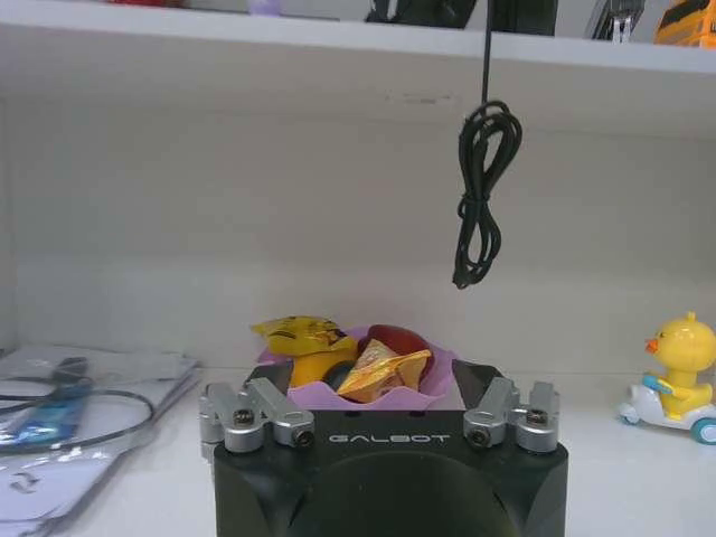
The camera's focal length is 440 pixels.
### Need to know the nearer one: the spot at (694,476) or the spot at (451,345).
the spot at (694,476)

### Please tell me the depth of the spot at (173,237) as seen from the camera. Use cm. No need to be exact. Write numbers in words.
fifty-five centimetres

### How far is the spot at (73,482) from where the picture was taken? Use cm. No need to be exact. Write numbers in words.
thirty-one centimetres

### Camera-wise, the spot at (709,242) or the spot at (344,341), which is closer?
the spot at (344,341)

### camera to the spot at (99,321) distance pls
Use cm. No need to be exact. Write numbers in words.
fifty-six centimetres

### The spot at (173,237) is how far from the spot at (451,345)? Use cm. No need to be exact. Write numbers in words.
thirty-nine centimetres

